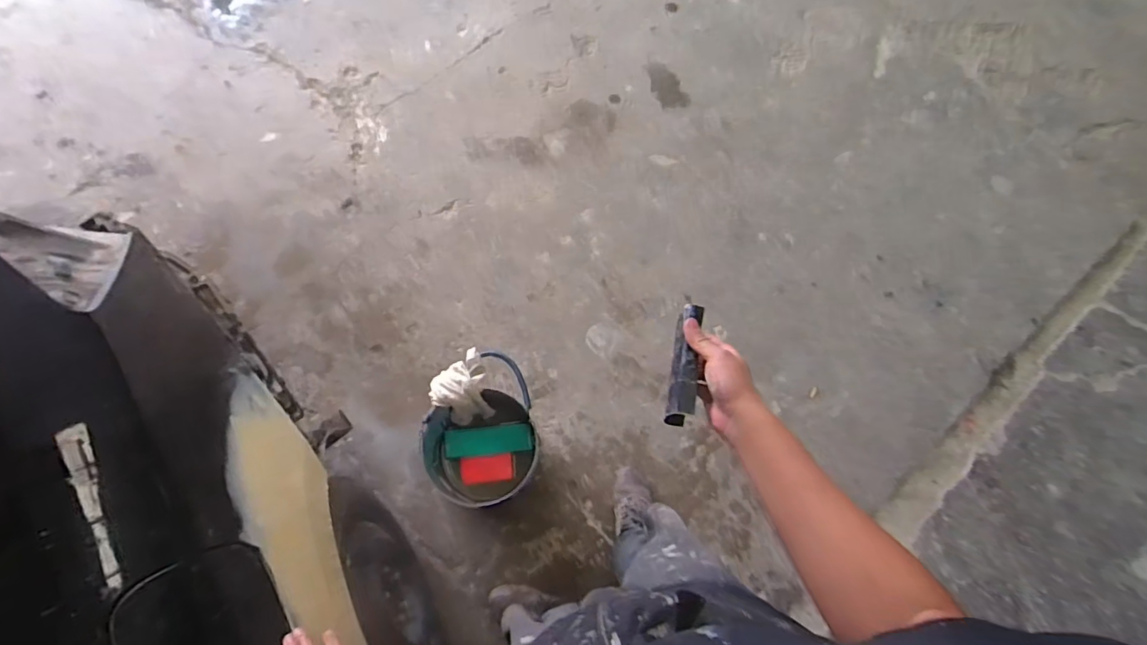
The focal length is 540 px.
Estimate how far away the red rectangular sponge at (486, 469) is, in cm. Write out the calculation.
Endpoints: (459, 472), (514, 466)
Real size ≈ 15.0 cm
Size in pixels = √((514 − 459)² + (472 − 466)²) = 55 px
Depth = focal length × real size ÷ size in pixels = 540 × 15.0 ÷ 55 = 147.3 cm
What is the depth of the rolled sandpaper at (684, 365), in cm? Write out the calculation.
Endpoints: (695, 305), (679, 426)
Real size ≈ 15.1 cm
Size in pixels = √((695 − 679)² + (426 − 305)²) = 122 px
Depth = focal length × real size ÷ size in pixels = 540 × 15.1 ÷ 122 = 66.8 cm
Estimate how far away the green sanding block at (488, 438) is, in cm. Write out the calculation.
Endpoints: (443, 446), (533, 435)
Real size ≈ 24.5 cm
Size in pixels = √((533 − 443)² + (446 − 435)²) = 91 px
Depth = focal length × real size ÷ size in pixels = 540 × 24.5 ÷ 91 = 145.4 cm
